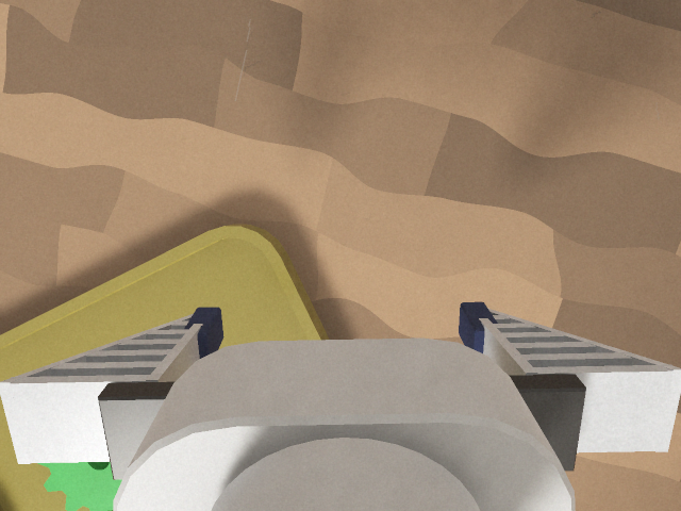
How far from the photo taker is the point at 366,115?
19.2 cm

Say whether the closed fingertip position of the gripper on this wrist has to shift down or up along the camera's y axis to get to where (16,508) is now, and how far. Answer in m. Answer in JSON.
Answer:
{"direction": "down", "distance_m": 0.091}

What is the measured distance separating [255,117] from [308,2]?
4.5 centimetres

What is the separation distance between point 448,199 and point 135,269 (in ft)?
0.396

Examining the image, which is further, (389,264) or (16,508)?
(16,508)

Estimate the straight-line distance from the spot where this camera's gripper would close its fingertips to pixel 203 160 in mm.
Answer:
90

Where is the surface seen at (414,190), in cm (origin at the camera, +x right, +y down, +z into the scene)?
(2.7, -2.4, 19.3)

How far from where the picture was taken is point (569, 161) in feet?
0.608

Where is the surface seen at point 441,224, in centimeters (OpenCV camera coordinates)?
(3.7, -1.2, 19.3)

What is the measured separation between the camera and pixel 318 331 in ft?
0.636

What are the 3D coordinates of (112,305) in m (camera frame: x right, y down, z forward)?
(-0.092, 0.020, 0.209)

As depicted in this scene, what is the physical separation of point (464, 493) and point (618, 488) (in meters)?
0.164

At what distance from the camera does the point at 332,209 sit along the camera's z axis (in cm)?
19.7

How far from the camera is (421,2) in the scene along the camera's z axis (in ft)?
0.606

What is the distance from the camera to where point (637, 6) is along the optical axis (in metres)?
0.177

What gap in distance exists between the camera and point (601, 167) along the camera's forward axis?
18.4 centimetres

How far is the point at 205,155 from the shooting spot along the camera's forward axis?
20.1 cm

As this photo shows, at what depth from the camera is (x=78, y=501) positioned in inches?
8.43

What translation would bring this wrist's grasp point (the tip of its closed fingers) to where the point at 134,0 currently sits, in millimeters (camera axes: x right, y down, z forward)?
(-78, -116, 42)

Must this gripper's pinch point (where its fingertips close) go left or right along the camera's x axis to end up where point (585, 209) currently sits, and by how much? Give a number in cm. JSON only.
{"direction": "right", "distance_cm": 8.8}

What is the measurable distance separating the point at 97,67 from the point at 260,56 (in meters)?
0.065

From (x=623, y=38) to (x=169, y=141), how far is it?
16.8cm

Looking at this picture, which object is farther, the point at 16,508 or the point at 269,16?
the point at 16,508

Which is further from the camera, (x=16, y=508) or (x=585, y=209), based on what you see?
(x=16, y=508)

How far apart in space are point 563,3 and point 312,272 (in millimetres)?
130
